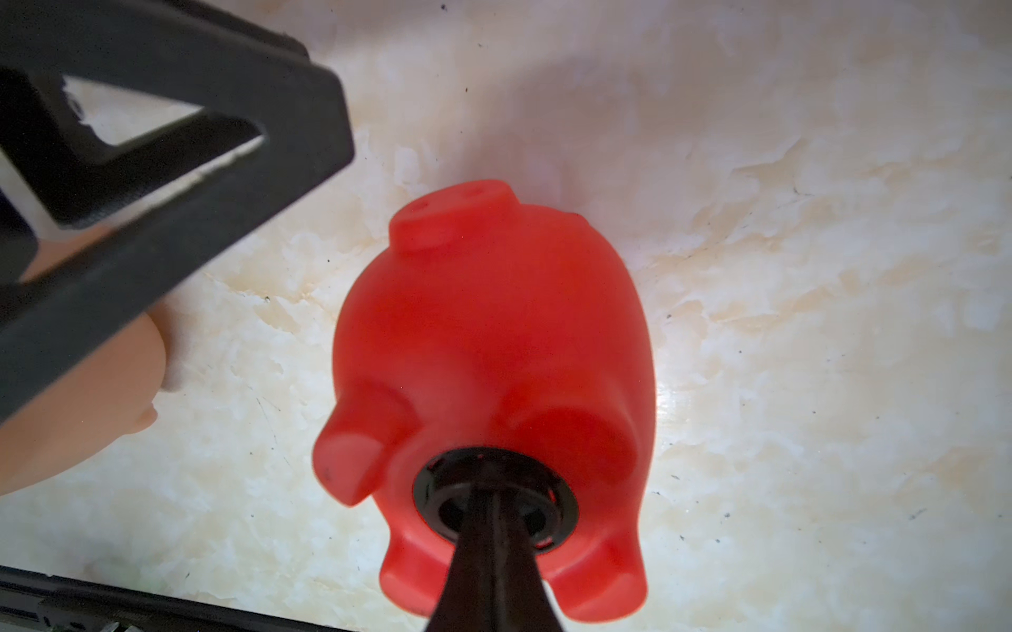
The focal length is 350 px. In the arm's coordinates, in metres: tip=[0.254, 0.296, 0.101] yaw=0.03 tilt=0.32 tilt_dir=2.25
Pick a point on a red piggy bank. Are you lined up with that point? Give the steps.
Red piggy bank: pixel (493, 328)
Where the gripper would land: (531, 370)
Error right in the picture ≈ -0.001 m
Error up in the picture ≈ 0.047 m
Picture right, in the arm's axes = (cos(yaw), sin(yaw)) = (cos(0.03), sin(0.03)) = (1.000, 0.030)
Picture up, in the arm's axes = (-sin(yaw), cos(yaw)) = (-0.030, 1.000)
Move = error right · picture right + error up · picture up = -0.001 · (1.000, 0.030) + 0.047 · (-0.030, 1.000) = (-0.002, 0.047) m
Goal = tip + move = (0.254, 0.296) + (-0.002, 0.047) = (0.252, 0.343) m
Distance to move = √((-0.002)² + 0.047²) = 0.047 m
Lined up (within 0.02 m)? 0.047 ≥ 0.02, so no
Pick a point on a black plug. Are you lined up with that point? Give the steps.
Black plug: pixel (432, 495)
Where the gripper would land: (531, 370)
Error right in the picture ≈ -0.015 m
Error up in the picture ≈ 0.006 m (measured parallel to the ground, though from here the point appears below the landing spot)
Picture right, in the arm's axes = (cos(yaw), sin(yaw)) = (cos(0.03), sin(0.03)) = (1.000, 0.030)
Picture up, in the arm's axes = (-sin(yaw), cos(yaw)) = (-0.030, 1.000)
Move = error right · picture right + error up · picture up = -0.015 · (1.000, 0.030) + 0.006 · (-0.030, 1.000) = (-0.015, 0.006) m
Goal = tip + move = (0.254, 0.296) + (-0.015, 0.006) = (0.239, 0.302) m
Distance to move = √((-0.015)² + 0.006²) = 0.016 m
Lined up (within 0.02 m)? 0.016 < 0.02, so yes
